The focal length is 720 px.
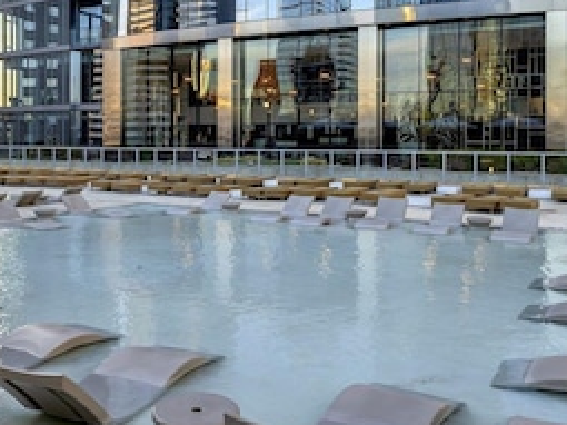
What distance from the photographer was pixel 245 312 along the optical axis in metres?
8.31

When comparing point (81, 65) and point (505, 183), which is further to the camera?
point (81, 65)

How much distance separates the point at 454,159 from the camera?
23.5 m

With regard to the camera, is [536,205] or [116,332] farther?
[536,205]

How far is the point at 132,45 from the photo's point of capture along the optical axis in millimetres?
38828

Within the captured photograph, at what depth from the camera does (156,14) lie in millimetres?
37908

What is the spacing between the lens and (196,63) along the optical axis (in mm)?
37589

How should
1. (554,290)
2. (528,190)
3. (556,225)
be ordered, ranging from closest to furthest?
1. (554,290)
2. (556,225)
3. (528,190)

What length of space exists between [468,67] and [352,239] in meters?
19.9

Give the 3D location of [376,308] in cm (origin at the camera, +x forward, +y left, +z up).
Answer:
(858, -107, -110)

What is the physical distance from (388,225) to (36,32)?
3863cm

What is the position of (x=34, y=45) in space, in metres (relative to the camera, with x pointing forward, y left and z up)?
(47.13, 16.82, 11.26)

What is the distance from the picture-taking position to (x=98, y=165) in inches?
1122

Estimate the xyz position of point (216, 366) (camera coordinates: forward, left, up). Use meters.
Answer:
(6.33, 0.59, -1.33)

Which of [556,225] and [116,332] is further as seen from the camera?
[556,225]

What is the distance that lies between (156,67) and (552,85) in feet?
66.3

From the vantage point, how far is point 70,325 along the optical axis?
23.4 ft

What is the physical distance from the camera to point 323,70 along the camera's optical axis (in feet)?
112

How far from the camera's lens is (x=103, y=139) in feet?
134

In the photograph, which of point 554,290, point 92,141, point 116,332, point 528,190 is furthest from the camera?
point 92,141

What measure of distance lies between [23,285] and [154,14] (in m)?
31.0

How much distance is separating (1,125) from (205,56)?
19.2m

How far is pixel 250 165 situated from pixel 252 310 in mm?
17749
